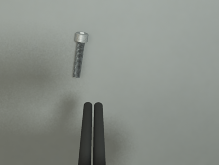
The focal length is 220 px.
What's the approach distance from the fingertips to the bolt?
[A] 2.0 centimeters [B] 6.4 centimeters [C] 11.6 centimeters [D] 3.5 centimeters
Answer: [C]
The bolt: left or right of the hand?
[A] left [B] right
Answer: [A]
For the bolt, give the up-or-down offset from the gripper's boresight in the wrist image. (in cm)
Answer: 0.7 centimeters up
